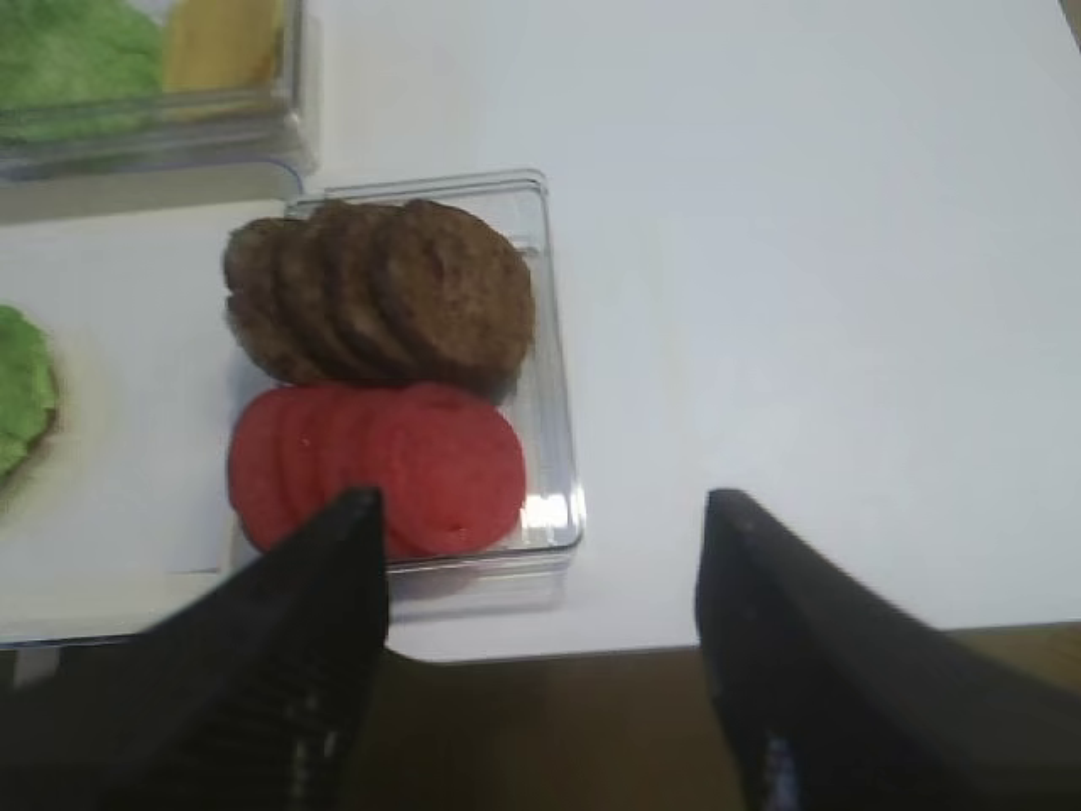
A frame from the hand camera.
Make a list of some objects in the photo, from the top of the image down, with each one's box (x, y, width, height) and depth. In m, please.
clear plastic tray: [0, 0, 319, 184]; 0.439 m
yellow cheese slice: [164, 0, 120, 93]; 0.463 m
green lettuce leaf: [0, 0, 164, 142]; 0.479 m
clear plastic tray: [287, 171, 297, 402]; 0.430 m
brown burger patty: [372, 201, 163, 186]; 0.403 m
white cutting board: [0, 201, 282, 392]; 0.417 m
brown burger patty: [275, 203, 110, 179]; 0.376 m
brown burger patty: [329, 204, 90, 174]; 0.374 m
brown burger patty: [226, 294, 103, 91]; 0.362 m
green lettuce leaf: [0, 306, 57, 170]; 0.416 m
red tomato slice: [356, 384, 169, 172]; 0.379 m
red tomato slice: [226, 389, 73, 162]; 0.343 m

